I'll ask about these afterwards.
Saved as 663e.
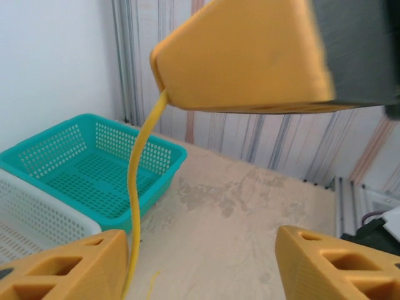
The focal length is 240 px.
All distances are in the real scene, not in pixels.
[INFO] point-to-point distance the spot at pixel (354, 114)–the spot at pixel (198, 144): 475 millimetres
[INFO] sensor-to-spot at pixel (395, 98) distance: 74 millimetres
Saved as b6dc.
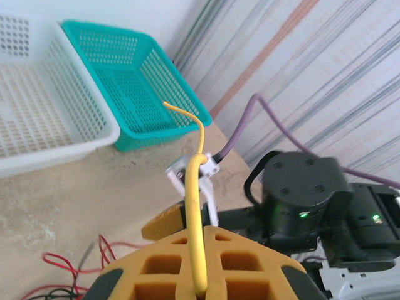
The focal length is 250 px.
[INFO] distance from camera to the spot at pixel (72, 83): 496 millimetres
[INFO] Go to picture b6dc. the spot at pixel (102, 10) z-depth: 656 millimetres
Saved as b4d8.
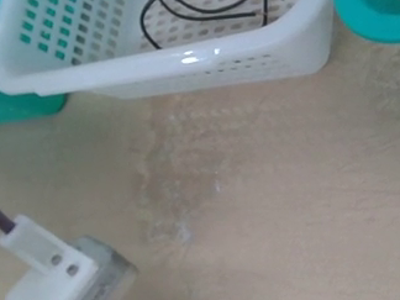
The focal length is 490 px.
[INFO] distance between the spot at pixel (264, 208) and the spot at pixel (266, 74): 93 millimetres
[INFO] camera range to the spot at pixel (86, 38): 431 millimetres
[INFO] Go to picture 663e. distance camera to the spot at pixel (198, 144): 866 millimetres
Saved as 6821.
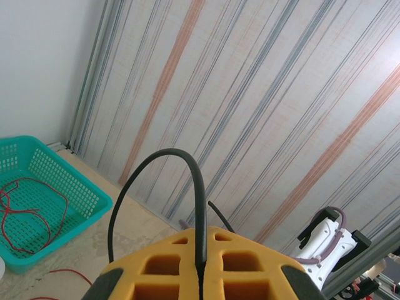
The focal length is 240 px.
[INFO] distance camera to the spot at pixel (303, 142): 675 millimetres
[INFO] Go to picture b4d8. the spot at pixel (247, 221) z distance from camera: 340 millimetres
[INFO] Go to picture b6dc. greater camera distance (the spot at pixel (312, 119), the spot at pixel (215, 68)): the spot at pixel (215, 68)
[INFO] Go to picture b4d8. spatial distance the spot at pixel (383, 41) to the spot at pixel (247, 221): 168 millimetres
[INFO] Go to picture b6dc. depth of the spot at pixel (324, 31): 638 millimetres
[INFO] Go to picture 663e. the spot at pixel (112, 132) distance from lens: 671 millimetres
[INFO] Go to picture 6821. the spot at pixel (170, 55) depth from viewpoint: 732 millimetres
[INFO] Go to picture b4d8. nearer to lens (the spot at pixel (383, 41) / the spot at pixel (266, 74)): the spot at pixel (383, 41)
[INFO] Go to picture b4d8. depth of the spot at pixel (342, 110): 326 millimetres
